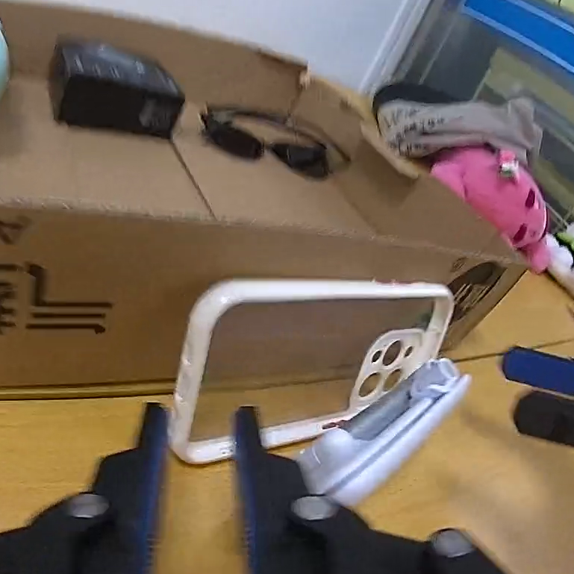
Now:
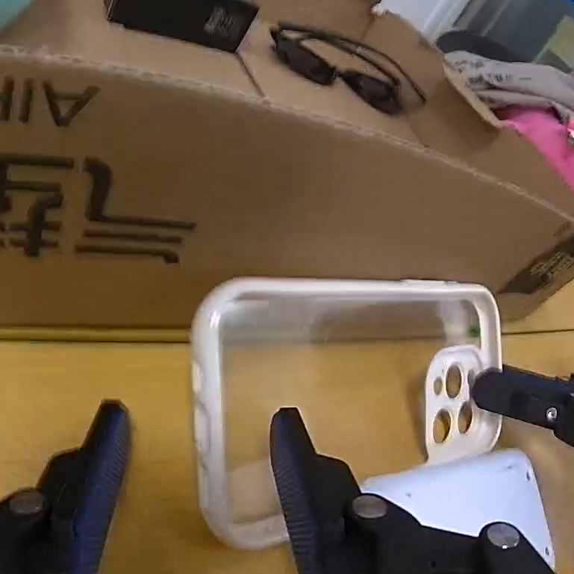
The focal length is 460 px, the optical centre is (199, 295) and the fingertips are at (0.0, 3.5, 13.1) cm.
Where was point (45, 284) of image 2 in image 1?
[6, 352]
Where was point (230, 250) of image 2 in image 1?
[145, 320]
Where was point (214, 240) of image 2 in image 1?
[131, 314]
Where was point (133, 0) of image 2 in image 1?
[75, 102]
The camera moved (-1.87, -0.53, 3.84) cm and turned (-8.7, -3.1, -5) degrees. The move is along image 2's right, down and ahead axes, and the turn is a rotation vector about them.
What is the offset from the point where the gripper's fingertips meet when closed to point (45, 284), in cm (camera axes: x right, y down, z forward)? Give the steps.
In image 1: (6, 352)
Lens distortion: too large to triangulate
Depth ~ 11.3 cm
Right of the camera = (x - centre x) * depth / focal length = (45 - 199) * 11.3 / 460 = -3.8 cm
Down from the camera = (y - centre y) * depth / focal length = (284 - 295) * 11.3 / 460 = -0.3 cm
From the fingertips = (right, down, depth) - fingertips = (-3.8, -0.3, 11.3) - (0.0, 3.5, 13.1) = (-3.8, -3.8, -1.8) cm
Between the fingers? no
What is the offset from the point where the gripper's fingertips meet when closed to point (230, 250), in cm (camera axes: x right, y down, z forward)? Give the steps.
In image 1: (145, 320)
Lens distortion: small
Without the rotation = (145, 320) rotated by (8.7, 3.1, 5) degrees = (171, 246)
Shift in x = 171 - 230 = -59 px
Pixels from centre = 171 - 199 = -28 px
Depth = (focal length * move right - pixels from centre * move ahead) / shift = (460 * (-1.87) - (-28) * 3.84) / (-59) = (-860.2 - (-107.52)) / (-59) = -752.68 / (-59) = 12.8 cm
Right of the camera = (x - centre x) * depth / focal length = (230 - 199) * 12.8 / 460 = 0.9 cm
Down from the camera = (y - centre y) * depth / focal length = (250 - 295) * 12.8 / 460 = -1.3 cm
From the fingertips = (right, down, depth) - fingertips = (0.9, -1.3, 12.8) - (0.0, 3.5, 13.1) = (0.9, -4.8, -0.3) cm
Between the fingers? no
